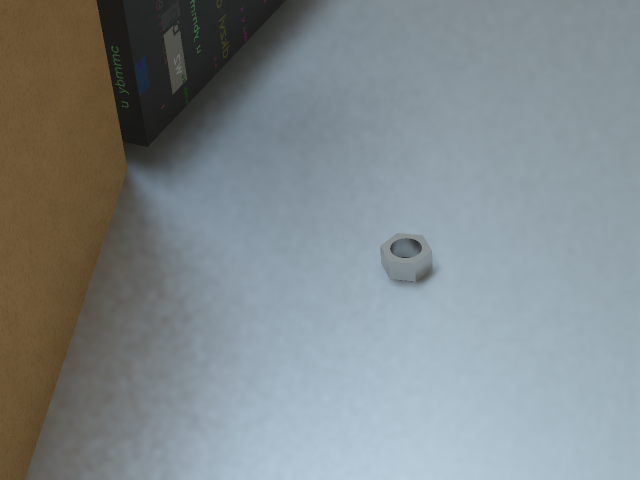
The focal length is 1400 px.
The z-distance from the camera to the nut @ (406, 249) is 0.400m.
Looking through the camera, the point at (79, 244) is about 0.392m away.
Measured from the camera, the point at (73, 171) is 0.386m away.
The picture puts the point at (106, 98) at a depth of 0.420m.
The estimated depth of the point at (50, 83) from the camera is 0.364m.
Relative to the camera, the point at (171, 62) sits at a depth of 0.456m.
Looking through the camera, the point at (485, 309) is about 0.382m away.
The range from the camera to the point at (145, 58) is 0.440m.
